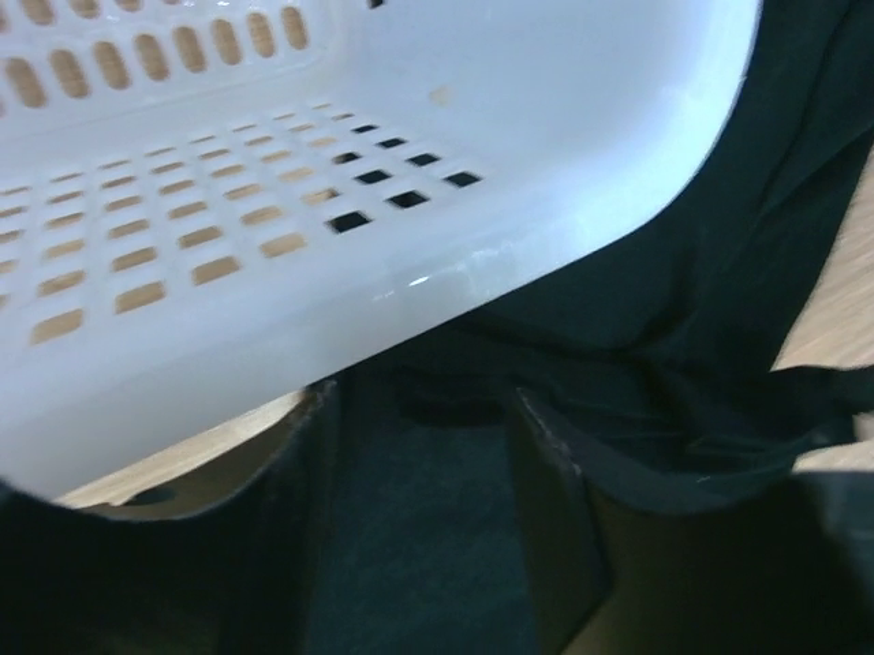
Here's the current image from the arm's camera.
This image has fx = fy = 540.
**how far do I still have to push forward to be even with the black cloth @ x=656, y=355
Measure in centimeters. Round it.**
6 cm

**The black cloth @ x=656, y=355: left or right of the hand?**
right

